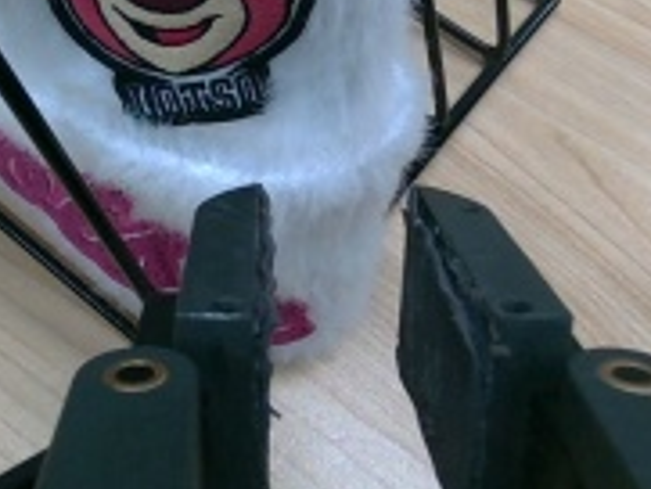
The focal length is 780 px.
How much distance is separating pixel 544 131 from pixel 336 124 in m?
0.121

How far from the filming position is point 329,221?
0.415 feet

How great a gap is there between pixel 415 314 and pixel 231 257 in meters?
0.031

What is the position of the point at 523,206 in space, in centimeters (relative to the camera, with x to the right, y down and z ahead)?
(5.2, -1.0, 21.2)

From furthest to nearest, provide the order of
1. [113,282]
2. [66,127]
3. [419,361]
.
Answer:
[113,282], [66,127], [419,361]

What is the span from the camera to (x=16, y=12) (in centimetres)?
10.8

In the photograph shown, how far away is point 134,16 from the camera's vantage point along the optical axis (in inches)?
4.18

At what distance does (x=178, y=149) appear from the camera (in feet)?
0.410

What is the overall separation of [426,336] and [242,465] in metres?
0.031

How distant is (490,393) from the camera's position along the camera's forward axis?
0.079m

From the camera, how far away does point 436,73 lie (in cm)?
21.4

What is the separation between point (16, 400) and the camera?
6.77 inches

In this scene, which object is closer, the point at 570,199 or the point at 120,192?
the point at 120,192

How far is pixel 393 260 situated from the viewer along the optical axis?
19.7cm

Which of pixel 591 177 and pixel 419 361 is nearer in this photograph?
pixel 419 361

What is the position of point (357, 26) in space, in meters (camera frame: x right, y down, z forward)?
(0.004, -0.031, 0.109)

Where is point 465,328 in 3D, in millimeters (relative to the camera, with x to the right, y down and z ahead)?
(15, 9, 84)

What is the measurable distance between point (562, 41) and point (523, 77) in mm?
20

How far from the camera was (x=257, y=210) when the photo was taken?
9.6cm

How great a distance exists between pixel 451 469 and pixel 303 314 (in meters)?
0.072

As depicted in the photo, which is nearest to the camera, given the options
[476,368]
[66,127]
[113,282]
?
[476,368]

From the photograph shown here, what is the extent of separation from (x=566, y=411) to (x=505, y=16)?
17.5cm

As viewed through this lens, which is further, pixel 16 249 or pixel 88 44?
pixel 16 249
